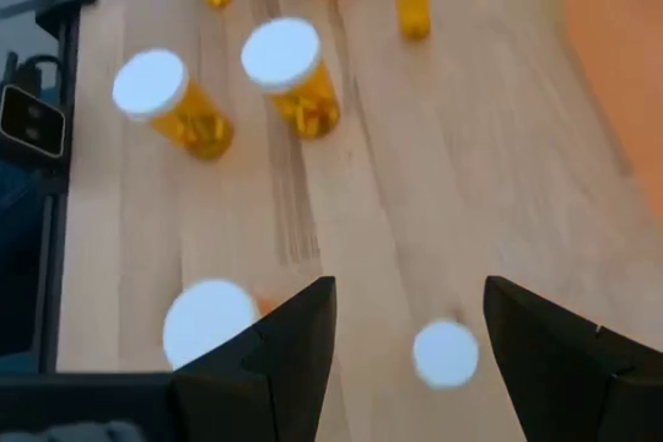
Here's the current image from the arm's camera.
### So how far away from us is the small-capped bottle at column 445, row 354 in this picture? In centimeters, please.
16.7 cm.

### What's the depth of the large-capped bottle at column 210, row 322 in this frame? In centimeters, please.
17.9 cm.

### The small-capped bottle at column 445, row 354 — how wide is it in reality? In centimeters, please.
2.7 cm.

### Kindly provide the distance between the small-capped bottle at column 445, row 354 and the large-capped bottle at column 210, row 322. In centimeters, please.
10.5 cm.

